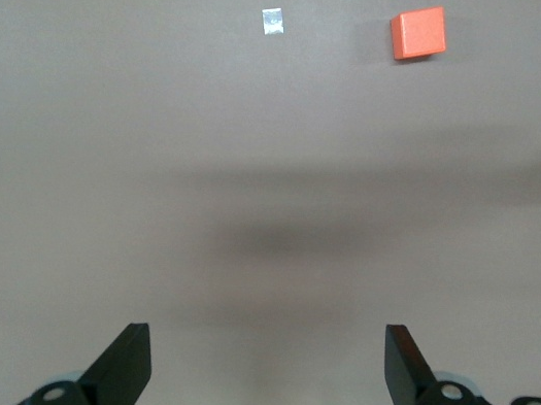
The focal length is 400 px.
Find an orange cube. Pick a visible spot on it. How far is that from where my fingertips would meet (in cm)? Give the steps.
Where the fingertips would meet: pixel (268, 333), depth: about 16.4 cm
Orange cube: pixel (417, 29), depth: about 45.8 cm
Ahead = object depth - fingertip depth = 45.8 - 16.4 = 29.4 cm
Right of the fingertips: about 15.3 cm
Down from the fingertips: about -23.9 cm
Straight-line distance = sqrt(ahead^2 + right^2 + down^2) = sqrt(29.4^2 + 15.3^2 + (-23.9)^2) = 40.9 cm
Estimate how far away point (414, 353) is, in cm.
12.6
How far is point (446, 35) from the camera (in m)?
0.503
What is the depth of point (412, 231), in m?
0.563
